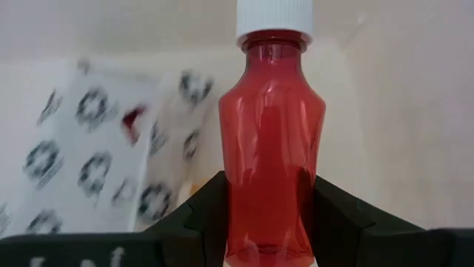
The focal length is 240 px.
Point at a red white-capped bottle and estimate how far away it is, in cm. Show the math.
Location: (271, 141)
Opposite edges: (221, 133), (321, 133)
Span in the image = 321 - 221 = 100 px
True span ≈ 3.7 cm
Depth = focal length * true span / span in the image = 240 * 3.7 / 100 = 8.9 cm
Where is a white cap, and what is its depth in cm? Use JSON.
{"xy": [275, 17], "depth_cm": 8.1}
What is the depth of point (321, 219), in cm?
8.0
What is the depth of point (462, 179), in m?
0.187
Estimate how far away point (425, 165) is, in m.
0.191
